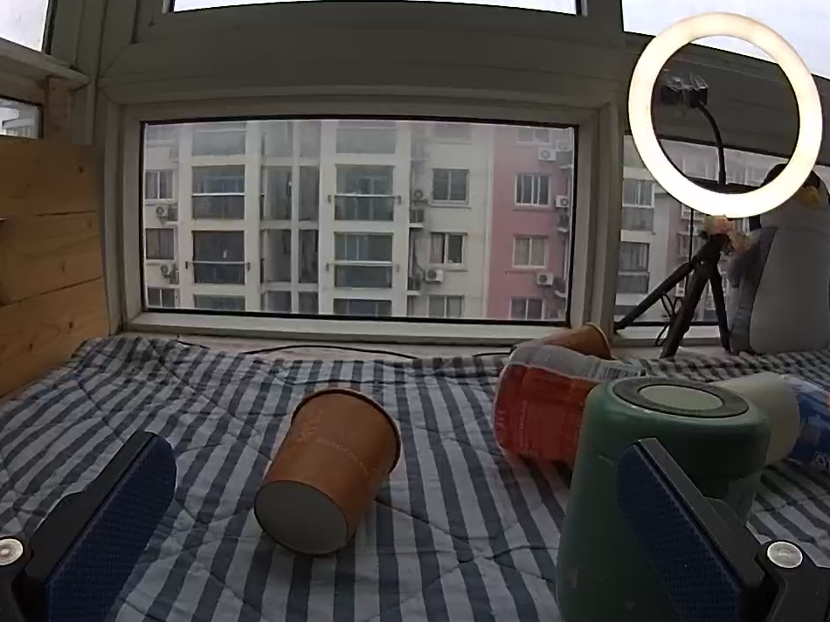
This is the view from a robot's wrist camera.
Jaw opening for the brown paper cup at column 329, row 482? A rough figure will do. 0.06 m
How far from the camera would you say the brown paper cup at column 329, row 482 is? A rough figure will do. 0.26 m
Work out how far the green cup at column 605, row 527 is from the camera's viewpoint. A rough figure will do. 0.17 m
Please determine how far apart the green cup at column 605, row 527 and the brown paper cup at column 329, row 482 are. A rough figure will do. 0.14 m
